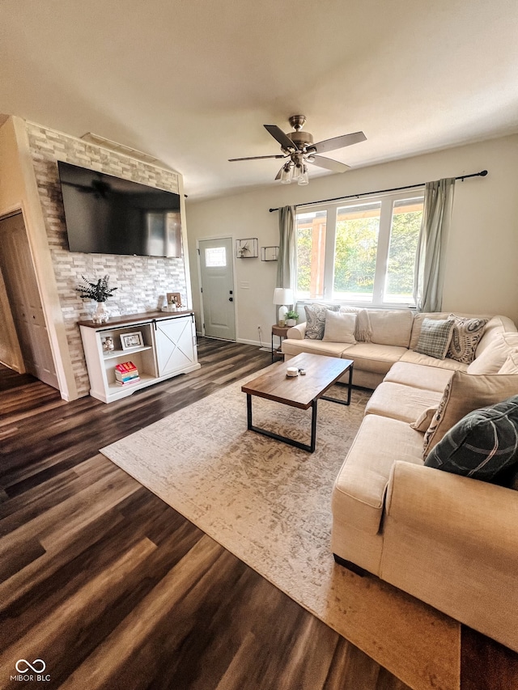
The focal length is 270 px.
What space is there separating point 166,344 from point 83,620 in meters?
2.77

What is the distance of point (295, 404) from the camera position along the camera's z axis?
6.59 feet

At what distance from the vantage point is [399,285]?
3750mm

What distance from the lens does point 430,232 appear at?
3.33 meters

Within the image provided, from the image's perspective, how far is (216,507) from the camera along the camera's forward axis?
1.69 metres

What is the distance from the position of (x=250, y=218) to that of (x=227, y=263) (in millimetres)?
954

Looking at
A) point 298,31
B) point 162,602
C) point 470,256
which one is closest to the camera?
point 162,602

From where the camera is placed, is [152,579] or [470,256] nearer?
[152,579]

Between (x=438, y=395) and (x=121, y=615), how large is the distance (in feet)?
7.79

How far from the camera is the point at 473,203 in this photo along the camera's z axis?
10.3ft

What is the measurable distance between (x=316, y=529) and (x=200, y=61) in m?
3.03

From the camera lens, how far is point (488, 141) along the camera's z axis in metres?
2.99

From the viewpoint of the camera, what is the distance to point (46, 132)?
2.65m

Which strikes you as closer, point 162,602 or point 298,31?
point 162,602

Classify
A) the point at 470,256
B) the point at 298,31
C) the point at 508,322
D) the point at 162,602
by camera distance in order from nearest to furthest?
the point at 162,602 → the point at 298,31 → the point at 508,322 → the point at 470,256

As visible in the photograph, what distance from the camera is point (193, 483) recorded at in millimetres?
1890

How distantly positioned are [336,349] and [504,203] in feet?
7.97

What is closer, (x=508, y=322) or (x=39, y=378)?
(x=508, y=322)

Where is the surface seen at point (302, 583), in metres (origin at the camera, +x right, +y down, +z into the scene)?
(0.20, 1.12, 1.27)

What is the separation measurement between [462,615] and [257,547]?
89 centimetres

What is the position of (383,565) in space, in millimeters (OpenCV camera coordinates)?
(550, 979, 1197)

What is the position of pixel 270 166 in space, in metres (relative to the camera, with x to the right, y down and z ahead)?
(0.15, -2.35, 3.56)

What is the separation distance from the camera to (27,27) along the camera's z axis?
1.54 meters
